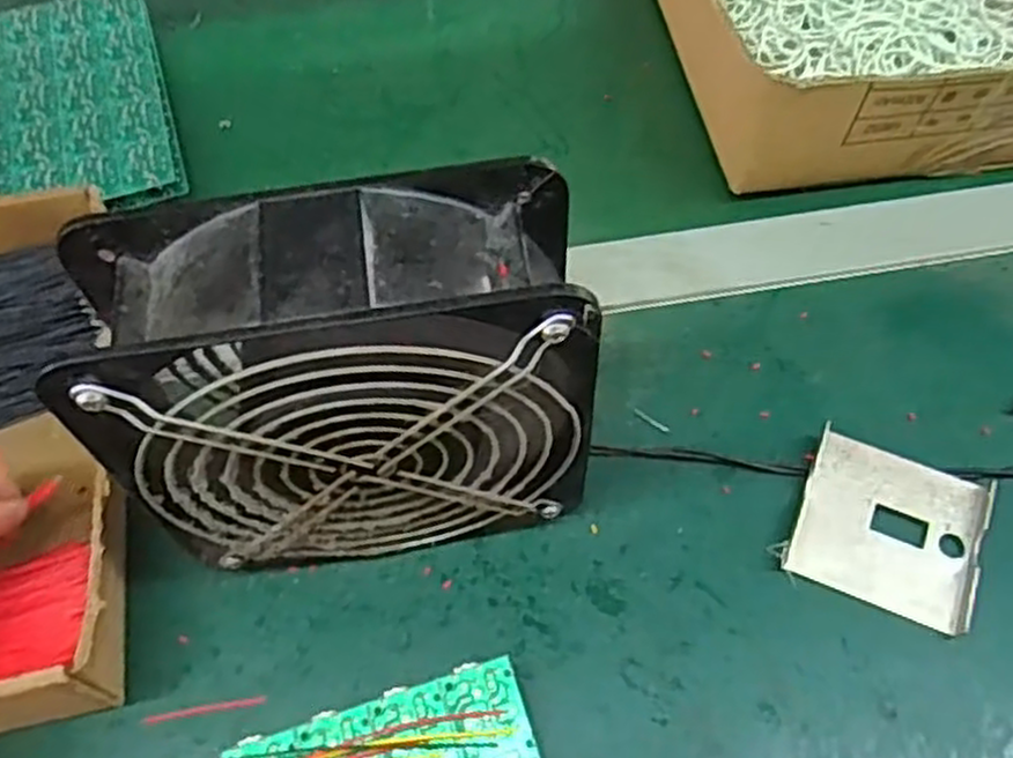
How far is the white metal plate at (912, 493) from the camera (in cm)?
34.2
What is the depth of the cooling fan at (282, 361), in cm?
29.6
